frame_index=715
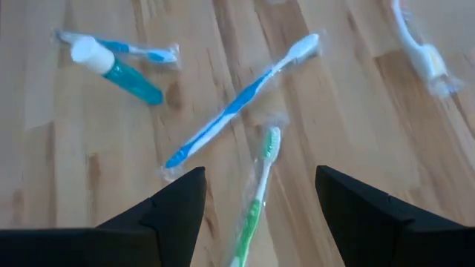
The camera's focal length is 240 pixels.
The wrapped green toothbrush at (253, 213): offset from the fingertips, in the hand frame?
left: 0.0 in; down: 3.2 in; forward: 2.8 in
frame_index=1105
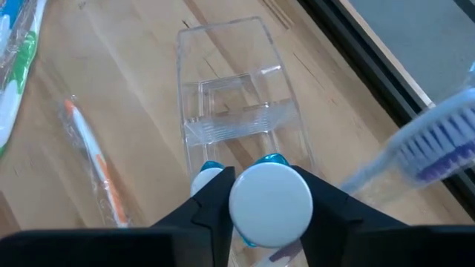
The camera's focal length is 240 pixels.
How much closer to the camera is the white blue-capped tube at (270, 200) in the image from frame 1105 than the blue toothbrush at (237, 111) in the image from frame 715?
6.0 in
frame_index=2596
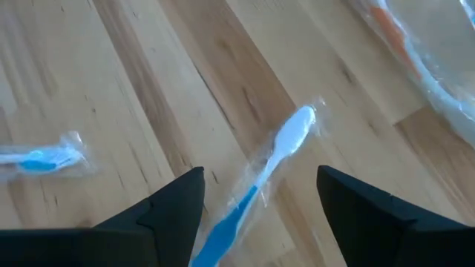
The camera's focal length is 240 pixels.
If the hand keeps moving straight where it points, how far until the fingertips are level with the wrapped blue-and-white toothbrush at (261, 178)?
0.5 in
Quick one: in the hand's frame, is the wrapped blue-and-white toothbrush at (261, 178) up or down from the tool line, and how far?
down: 0.4 in
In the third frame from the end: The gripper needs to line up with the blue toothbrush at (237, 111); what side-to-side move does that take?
left: 0.6 in
